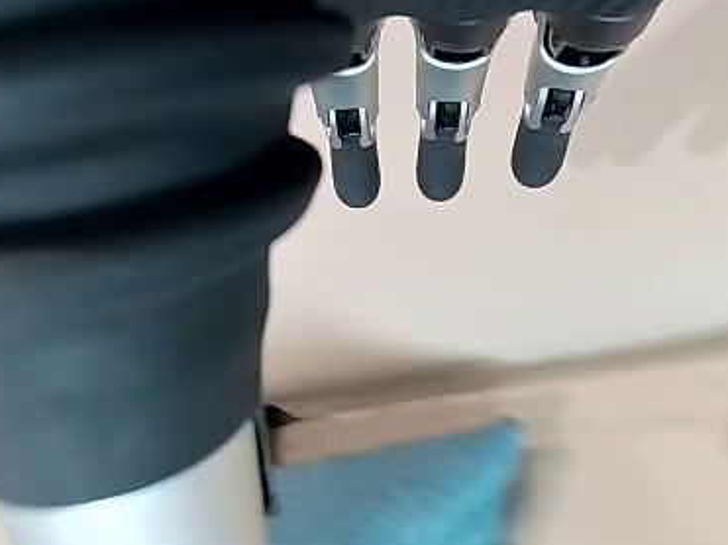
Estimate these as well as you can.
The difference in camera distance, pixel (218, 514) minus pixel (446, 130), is -8.9 cm.
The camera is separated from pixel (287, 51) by 5.6 cm.
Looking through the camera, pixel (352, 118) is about 14.0 cm away.
